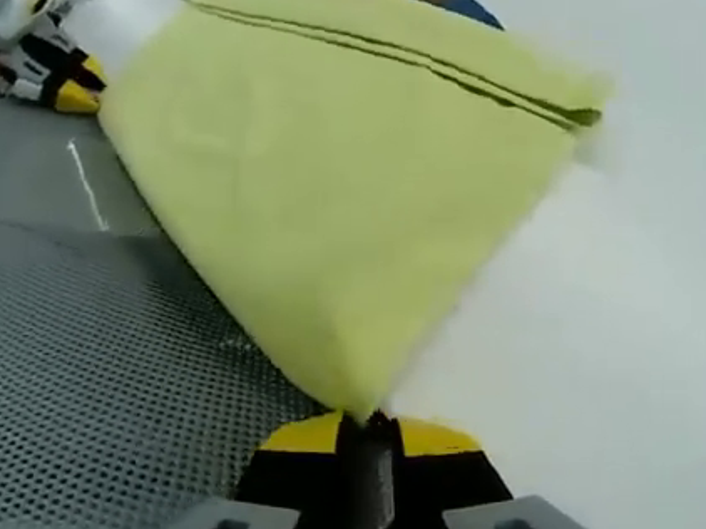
[request] what depth is the spot at pixel (613, 377) at
A: 13.0 inches
B: 3.8 inches
C: 2.0 inches
D: 7.0 inches
[reply] B: 3.8 inches
[request] Of the two, the spot at pixel (571, 375) and the spot at pixel (301, 382), which is closest to the camera?
A: the spot at pixel (301, 382)
B: the spot at pixel (571, 375)
[reply] B: the spot at pixel (571, 375)
[request] What's the distance to the spot at pixel (487, 186) from the camera position?
A: 4.7 inches
B: 20.1 inches
C: 9.8 inches
[reply] A: 4.7 inches
[request] distance from camera to the spot at pixel (399, 66)?
A: 4.1 inches
B: 5.8 inches
[reply] B: 5.8 inches
